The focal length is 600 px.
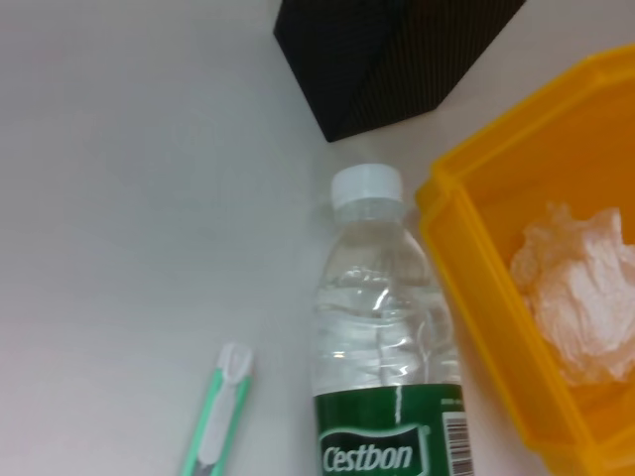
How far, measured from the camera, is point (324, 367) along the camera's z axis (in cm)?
22.0

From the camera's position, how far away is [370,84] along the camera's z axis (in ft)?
0.869

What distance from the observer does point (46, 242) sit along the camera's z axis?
0.257 m

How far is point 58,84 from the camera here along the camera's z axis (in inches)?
11.09

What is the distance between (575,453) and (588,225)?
0.102 m

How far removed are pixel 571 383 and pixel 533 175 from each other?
0.098m

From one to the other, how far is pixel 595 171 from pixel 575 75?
5.85 inches

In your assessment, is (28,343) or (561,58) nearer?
(28,343)

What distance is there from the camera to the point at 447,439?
20.6cm

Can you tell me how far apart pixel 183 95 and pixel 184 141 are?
2.5 cm

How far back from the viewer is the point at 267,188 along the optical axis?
29.2 cm

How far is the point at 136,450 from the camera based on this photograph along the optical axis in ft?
0.786

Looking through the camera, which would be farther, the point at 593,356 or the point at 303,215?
the point at 303,215

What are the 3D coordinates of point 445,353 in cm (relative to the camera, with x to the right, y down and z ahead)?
(4.5, 4.2, 22.1)

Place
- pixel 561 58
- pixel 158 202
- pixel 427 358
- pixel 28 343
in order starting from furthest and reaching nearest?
pixel 561 58 → pixel 158 202 → pixel 28 343 → pixel 427 358

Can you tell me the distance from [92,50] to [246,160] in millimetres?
90

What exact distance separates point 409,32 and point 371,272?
0.094 metres

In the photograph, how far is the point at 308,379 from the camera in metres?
0.267

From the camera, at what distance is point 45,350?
0.797 ft

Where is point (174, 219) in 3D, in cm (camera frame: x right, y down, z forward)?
(-6.8, -0.9, 27.5)

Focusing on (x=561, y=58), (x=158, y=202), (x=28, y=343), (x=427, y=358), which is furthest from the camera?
(x=561, y=58)

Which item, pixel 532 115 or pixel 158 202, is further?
pixel 158 202

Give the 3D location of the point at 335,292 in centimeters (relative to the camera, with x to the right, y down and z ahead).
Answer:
(0.5, 2.0, 23.0)
